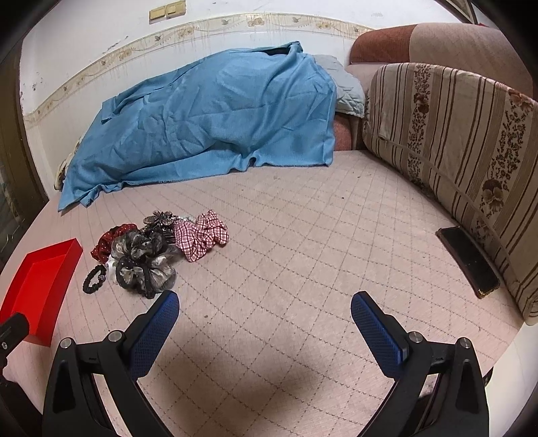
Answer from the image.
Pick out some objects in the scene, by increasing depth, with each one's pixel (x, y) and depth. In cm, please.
1. black hair tie: [150, 292], 22.8 cm
2. dark red scrunchie: [101, 253], 25.1 cm
3. red plaid bow scrunchie: [194, 239], 28.7 cm
4. blue cloth: [218, 113], 48.2 cm
5. grey pillow: [351, 98], 50.4 cm

